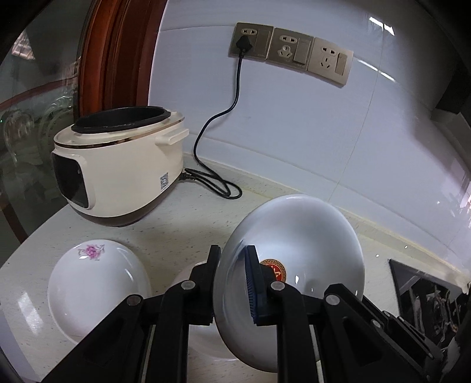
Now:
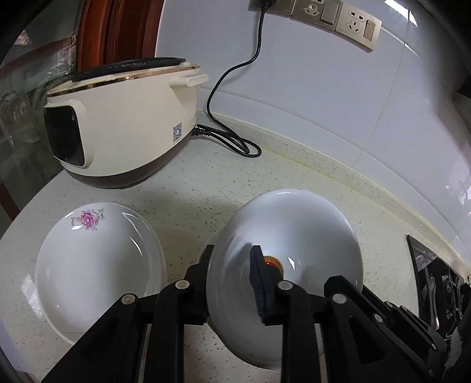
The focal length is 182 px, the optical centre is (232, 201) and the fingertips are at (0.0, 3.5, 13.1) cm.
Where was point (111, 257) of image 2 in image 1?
[110, 283]
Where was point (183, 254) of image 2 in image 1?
[166, 284]
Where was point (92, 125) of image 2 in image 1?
[94, 177]
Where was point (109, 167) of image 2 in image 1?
[109, 210]
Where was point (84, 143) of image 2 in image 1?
[88, 191]
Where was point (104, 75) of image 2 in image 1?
[102, 132]
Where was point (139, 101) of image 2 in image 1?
[131, 159]
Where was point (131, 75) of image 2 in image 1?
[123, 138]
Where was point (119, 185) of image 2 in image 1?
[117, 224]
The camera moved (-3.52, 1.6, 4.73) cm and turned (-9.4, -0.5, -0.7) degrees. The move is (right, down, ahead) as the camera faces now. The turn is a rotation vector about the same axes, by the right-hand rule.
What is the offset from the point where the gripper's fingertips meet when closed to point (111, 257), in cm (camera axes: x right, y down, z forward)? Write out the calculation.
Match in image 1: (110, 283)
Lens distortion: too large to triangulate
Depth ~ 15.7 cm
Right of the camera ~ -13.1 cm
Down from the camera ~ 6.0 cm
Offset = (right, down, depth) - fingertips = (-13.1, 6.0, 15.7) - (0.0, 3.5, 13.1) = (-13.1, 2.5, 2.6) cm
Would closing now pinch that exact spot? no
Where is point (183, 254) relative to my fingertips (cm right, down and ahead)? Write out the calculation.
Match in image 1: (166, 284)
Lens distortion: too large to triangulate
Depth ~ 19.2 cm
Right of the camera ~ -5.5 cm
Down from the camera ~ 5.9 cm
Offset = (right, down, depth) - fingertips = (-5.5, 5.9, 19.2) - (0.0, 3.5, 13.1) = (-5.5, 2.4, 6.1) cm
Would closing now pinch that exact spot? no
